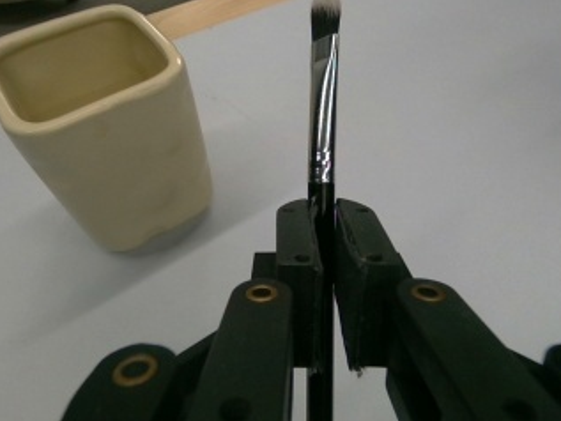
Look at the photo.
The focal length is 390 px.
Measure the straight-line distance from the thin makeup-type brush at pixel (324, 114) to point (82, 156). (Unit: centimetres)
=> 12 centimetres
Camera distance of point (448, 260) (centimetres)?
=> 24 centimetres
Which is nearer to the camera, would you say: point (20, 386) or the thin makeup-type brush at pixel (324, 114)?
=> The thin makeup-type brush at pixel (324, 114)
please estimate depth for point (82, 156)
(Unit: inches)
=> 7 inches
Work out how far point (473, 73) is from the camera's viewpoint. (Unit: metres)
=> 0.34 metres
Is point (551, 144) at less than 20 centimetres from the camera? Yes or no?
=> No
